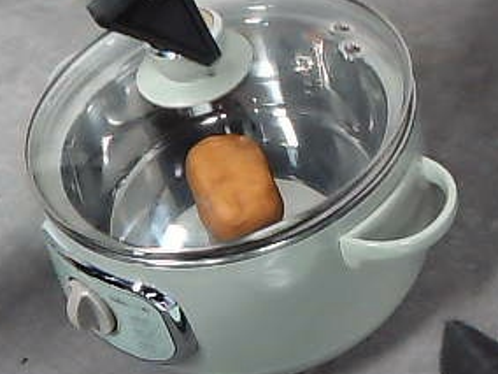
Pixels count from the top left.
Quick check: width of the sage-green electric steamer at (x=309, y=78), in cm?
22.2 centimeters.
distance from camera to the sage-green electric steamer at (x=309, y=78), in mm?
532 millimeters.
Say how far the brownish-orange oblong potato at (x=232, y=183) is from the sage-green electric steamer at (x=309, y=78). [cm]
9.7 centimeters.
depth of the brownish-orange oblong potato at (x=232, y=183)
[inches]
19.4 inches.
